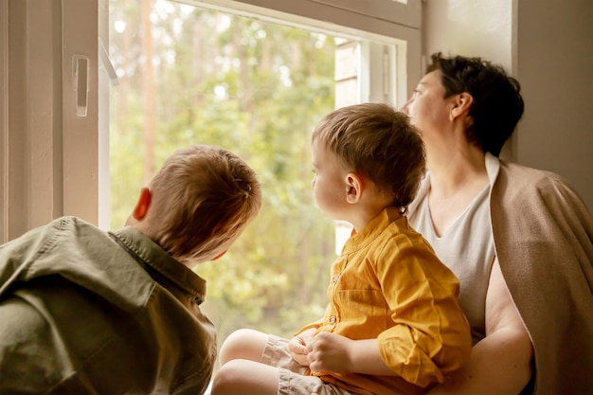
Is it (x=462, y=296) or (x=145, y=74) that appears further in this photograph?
(x=145, y=74)

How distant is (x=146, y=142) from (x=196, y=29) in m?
0.64

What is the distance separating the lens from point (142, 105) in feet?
6.65

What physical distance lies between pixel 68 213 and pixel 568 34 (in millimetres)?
1562

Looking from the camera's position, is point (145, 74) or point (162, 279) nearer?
point (162, 279)

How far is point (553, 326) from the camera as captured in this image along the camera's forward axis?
112 cm

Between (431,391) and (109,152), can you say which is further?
(109,152)

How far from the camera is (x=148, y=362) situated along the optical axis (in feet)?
2.64

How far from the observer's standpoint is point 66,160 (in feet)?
3.39

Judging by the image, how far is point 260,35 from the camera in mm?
2641

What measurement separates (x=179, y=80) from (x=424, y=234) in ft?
4.75

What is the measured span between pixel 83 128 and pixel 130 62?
1.09 m

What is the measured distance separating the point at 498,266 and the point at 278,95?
6.00 feet

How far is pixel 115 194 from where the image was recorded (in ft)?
5.01

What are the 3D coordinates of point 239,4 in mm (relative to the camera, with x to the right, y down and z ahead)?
(-143, -484, 1279)

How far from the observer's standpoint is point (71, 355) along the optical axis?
2.46ft

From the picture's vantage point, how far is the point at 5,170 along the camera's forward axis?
98cm

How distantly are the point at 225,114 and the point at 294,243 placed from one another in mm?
780

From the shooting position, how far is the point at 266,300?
2693mm

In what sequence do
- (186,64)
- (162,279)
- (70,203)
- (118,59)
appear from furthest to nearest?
(186,64) > (118,59) > (70,203) > (162,279)

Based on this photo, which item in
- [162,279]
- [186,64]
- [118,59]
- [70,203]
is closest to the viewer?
[162,279]

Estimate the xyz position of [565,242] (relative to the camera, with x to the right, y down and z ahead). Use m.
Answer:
(0.61, 0.10, 1.16)

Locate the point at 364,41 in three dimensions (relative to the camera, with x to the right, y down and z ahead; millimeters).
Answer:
(215, -495, 1619)
